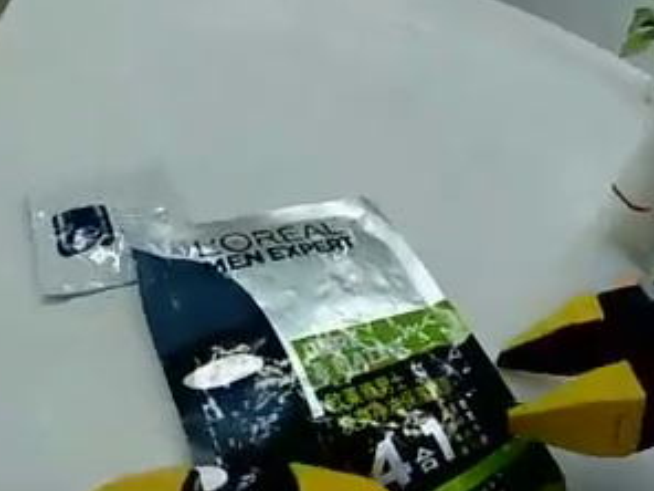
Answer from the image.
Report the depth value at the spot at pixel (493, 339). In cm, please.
Approximately 18.5 cm.
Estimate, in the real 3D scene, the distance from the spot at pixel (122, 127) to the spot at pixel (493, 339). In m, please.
Approximately 0.203 m.
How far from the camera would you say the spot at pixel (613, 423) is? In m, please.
Approximately 0.119 m.
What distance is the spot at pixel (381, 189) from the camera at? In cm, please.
Approximately 23.8 cm.
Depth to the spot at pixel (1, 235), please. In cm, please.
Approximately 14.8 cm.
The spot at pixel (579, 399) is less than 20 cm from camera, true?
Yes.
